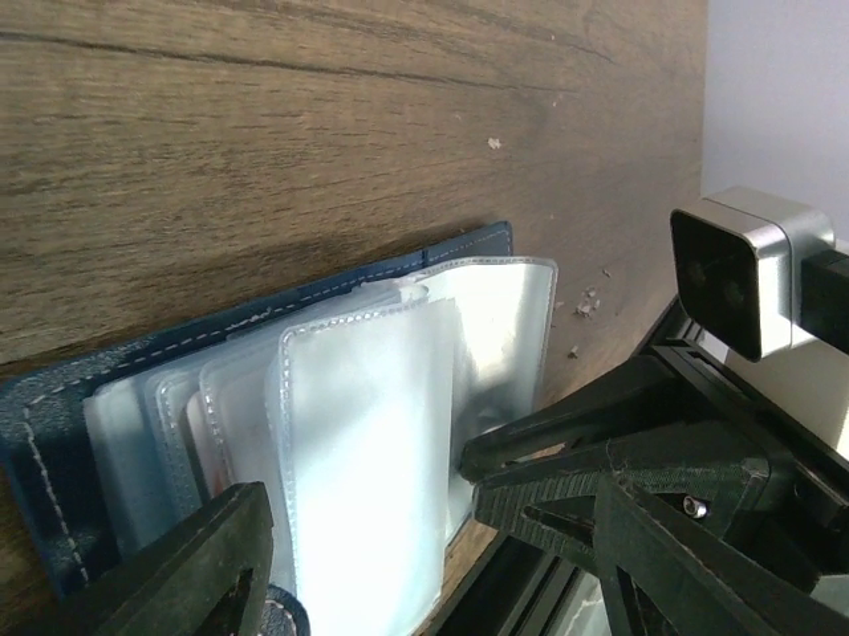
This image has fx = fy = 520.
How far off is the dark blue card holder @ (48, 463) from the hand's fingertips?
6.3 cm
